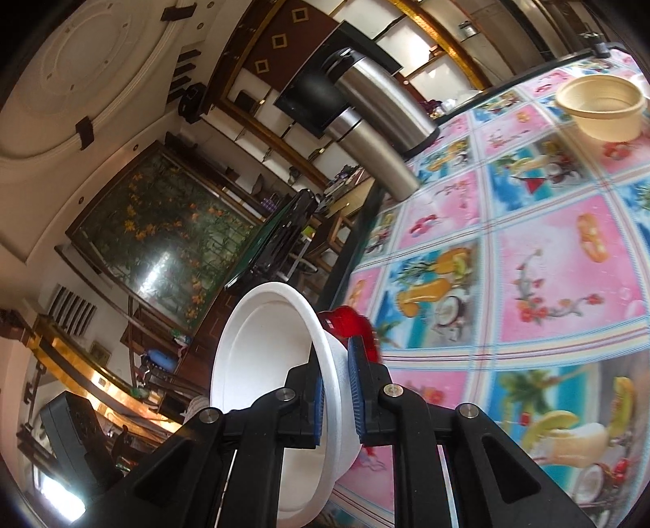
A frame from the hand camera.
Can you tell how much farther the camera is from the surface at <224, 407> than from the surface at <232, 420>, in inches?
3.5 in.
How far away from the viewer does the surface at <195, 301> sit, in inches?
107.2 in.
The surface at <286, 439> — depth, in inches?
2.6 in.
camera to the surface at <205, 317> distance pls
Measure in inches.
104.6 in.
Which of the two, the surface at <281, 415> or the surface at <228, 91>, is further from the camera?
The surface at <228, 91>.
